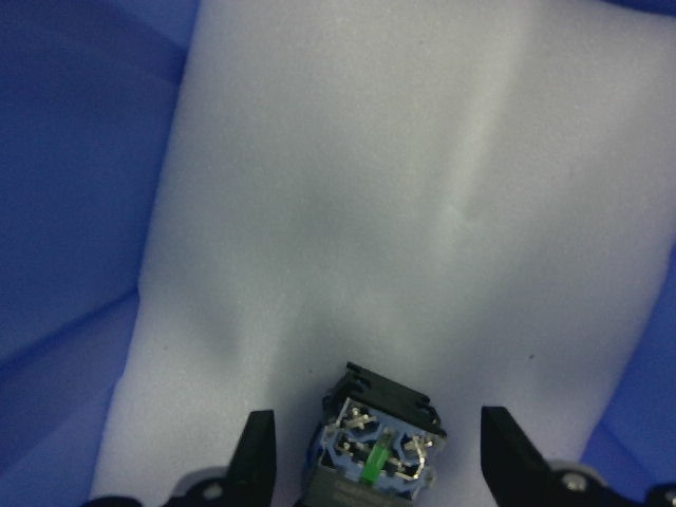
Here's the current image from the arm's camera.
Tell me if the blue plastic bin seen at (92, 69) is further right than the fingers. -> No
